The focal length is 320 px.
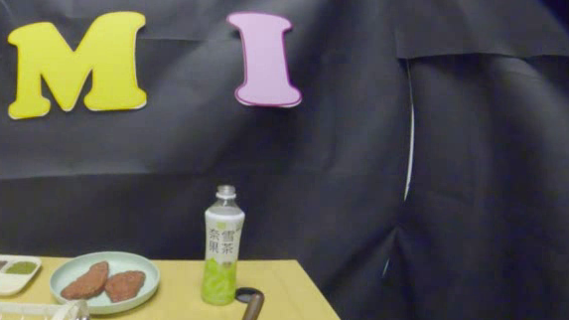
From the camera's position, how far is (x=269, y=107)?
785 mm

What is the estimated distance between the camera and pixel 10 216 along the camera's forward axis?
1.841ft

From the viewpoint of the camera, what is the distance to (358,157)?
873 mm

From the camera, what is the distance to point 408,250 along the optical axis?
0.848 m

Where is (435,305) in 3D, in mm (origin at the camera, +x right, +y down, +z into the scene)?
(433, 371, 688)

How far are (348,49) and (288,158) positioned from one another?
0.414 meters

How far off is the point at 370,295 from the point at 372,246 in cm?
19.0

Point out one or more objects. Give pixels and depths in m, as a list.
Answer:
- divided white tray (0,274): 0.387 m
- drink bottle (222,248): 0.461 m
- pale green plate (104,281): 0.446 m

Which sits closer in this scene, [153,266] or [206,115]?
[153,266]

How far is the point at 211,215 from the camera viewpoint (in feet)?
1.507

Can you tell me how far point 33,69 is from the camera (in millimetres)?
576

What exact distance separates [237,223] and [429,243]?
0.582 metres

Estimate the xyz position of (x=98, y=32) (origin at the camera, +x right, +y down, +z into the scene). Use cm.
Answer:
(-39.5, -39.3, 63.4)

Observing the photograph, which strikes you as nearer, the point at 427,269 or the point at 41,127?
the point at 41,127

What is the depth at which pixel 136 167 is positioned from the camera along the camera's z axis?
0.681m

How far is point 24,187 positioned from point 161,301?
1.602ft

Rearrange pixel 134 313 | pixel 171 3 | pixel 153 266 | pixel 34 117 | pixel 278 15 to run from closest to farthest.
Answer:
pixel 134 313, pixel 153 266, pixel 34 117, pixel 171 3, pixel 278 15

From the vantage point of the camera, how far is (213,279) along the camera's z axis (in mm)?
465
